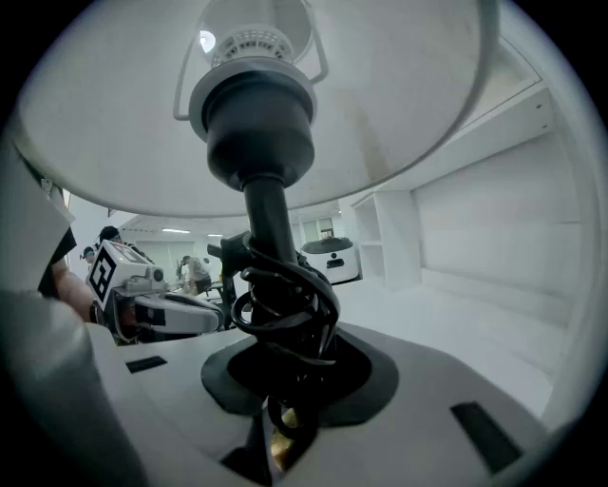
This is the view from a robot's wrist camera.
the point at (170,243) z distance from camera (meters): 3.4
the point at (345,261) depth (meters): 1.3
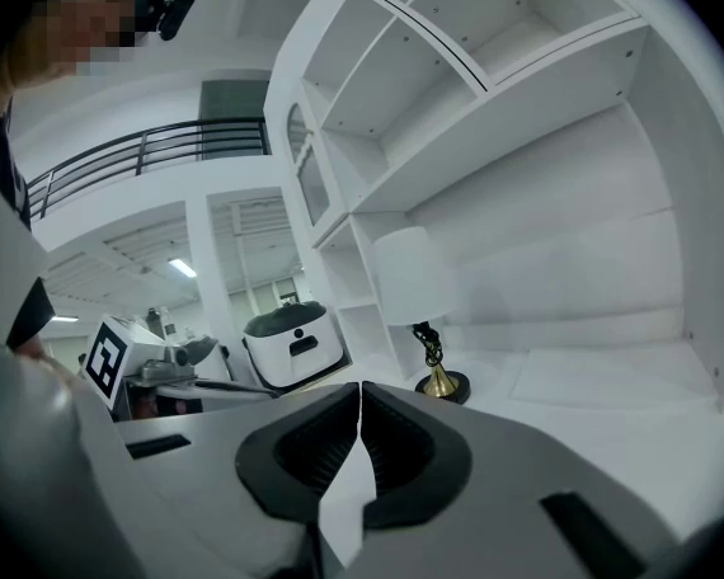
the point at (342,319) z distance from camera (meters): 0.7
the point at (442,318) depth (meters): 0.7
